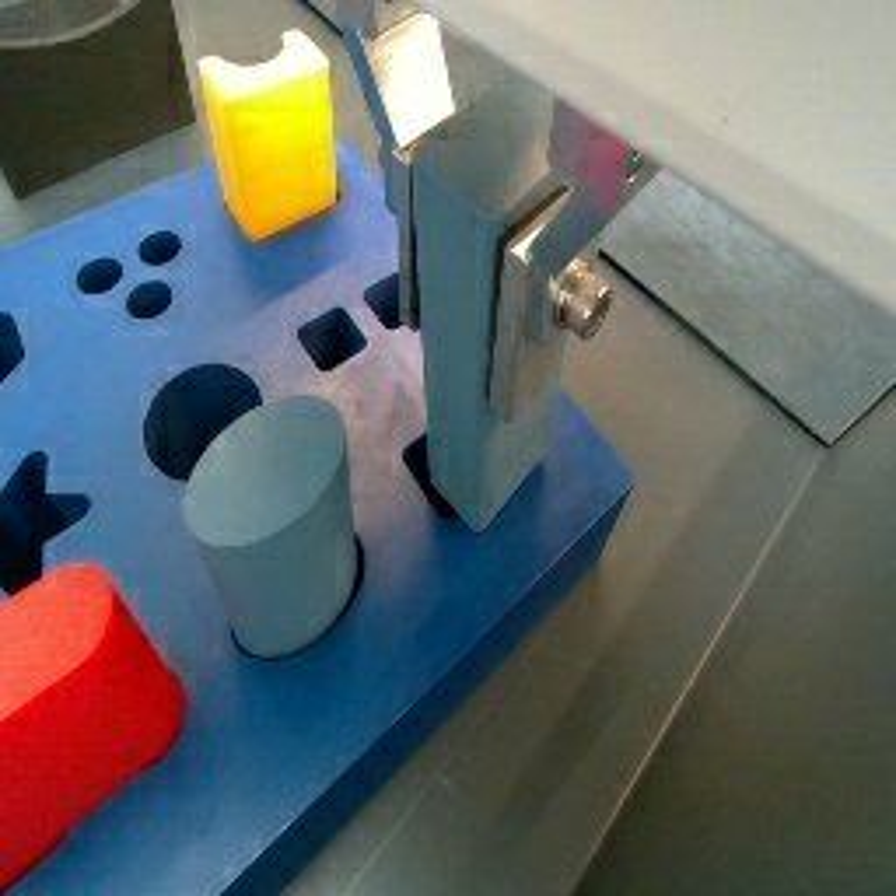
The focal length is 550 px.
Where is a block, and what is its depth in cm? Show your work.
Location: (271, 124)
Edge pixels: (214, 148), (330, 123)
Apparent span = sqrt((330 - 214)**2 + (148 - 123)**2) = 119 px
Physical span ~ 5.2 cm
Distance from the camera = focal length * physical span / apparent span = 550 * 5.2 / 119 = 24.0 cm
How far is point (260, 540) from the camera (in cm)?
12.9
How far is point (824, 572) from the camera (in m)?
0.205
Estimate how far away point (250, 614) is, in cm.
14.8
